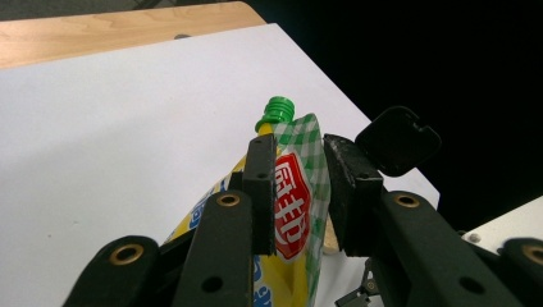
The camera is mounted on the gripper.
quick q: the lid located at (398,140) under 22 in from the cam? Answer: yes
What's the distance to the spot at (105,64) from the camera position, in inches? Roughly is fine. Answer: 13 in
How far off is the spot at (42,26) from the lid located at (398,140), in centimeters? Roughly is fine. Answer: 43 cm
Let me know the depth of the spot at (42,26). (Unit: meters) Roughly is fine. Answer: 0.33 m
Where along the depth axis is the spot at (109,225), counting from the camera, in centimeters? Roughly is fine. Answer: 23 cm
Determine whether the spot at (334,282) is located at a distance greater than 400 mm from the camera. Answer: no
